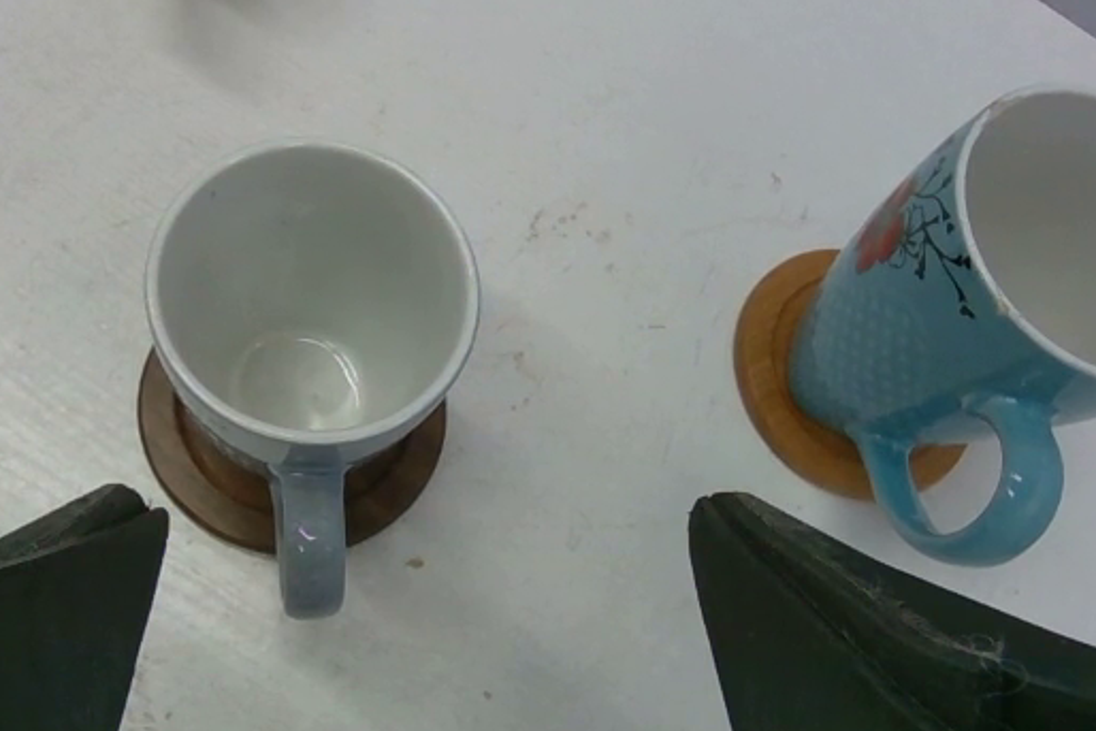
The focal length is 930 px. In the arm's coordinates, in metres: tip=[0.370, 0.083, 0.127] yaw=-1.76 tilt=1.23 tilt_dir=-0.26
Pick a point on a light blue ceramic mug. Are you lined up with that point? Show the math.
Light blue ceramic mug: at (1090, 239)
Spot straight below the gripper: (344, 609)
Offset right in the image ~ 0.196 m
Offset up in the image ~ 0.097 m
Image right, in the arm's axes = (cos(yaw), sin(yaw)) = (cos(-1.76), sin(-1.76)) = (-0.188, -0.982)
Image up, in the arm's axes = (-sin(yaw), cos(yaw)) = (0.982, -0.188)
Move = offset right * image right + offset up * image up = 0.196 * (-0.188, -0.982) + 0.097 * (0.982, -0.188) = (0.058, -0.211) m
New position = tip + move = (0.370, 0.083) + (0.058, -0.211) = (0.428, -0.128) m
Length of the move = sqrt(0.058**2 + (-0.211)**2) = 0.219 m
Lined up (within 0.02 m)? 0.219 >= 0.02, so no
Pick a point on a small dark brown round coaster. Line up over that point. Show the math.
Small dark brown round coaster: at (218, 491)
Spot straight below the gripper: (344, 609)
Offset right in the image ~ -0.037 m
Offset up in the image ~ 0.031 m
Image right, in the arm's axes = (cos(yaw), sin(yaw)) = (cos(-1.76), sin(-1.76)) = (-0.188, -0.982)
Image up, in the arm's axes = (-sin(yaw), cos(yaw)) = (0.982, -0.188)
Move = offset right * image right + offset up * image up = -0.037 * (-0.188, -0.982) + 0.031 * (0.982, -0.188) = (0.037, 0.031) m
New position = tip + move = (0.370, 0.083) + (0.037, 0.031) = (0.407, 0.114) m
Length of the move = sqrt(0.037**2 + 0.031**2) = 0.048 m
Already lined up (within 0.02 m)? 0.048 >= 0.02, so no
